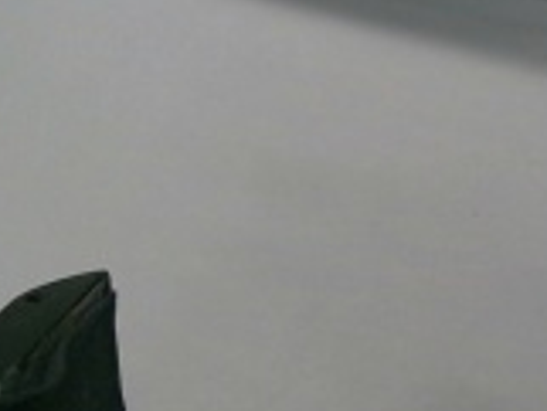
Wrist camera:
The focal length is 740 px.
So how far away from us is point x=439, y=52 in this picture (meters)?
~0.229 m.

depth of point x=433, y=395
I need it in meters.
~0.156 m.

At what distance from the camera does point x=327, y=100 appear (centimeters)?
~22.1 cm.

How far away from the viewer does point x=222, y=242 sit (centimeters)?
~19.2 cm.

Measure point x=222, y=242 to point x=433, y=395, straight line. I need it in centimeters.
~6.7 cm.

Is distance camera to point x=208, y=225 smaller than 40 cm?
Yes.

